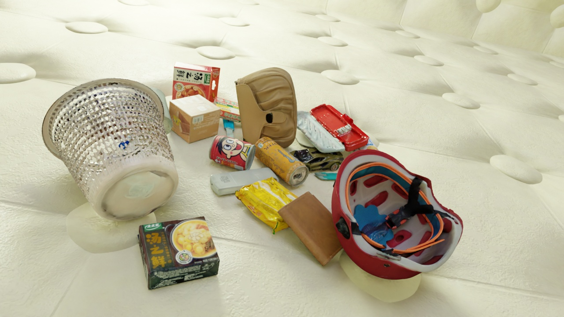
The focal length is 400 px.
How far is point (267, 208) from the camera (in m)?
0.80
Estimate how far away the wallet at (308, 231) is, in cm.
78.0
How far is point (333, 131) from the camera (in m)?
1.06
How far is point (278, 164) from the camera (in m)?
0.92
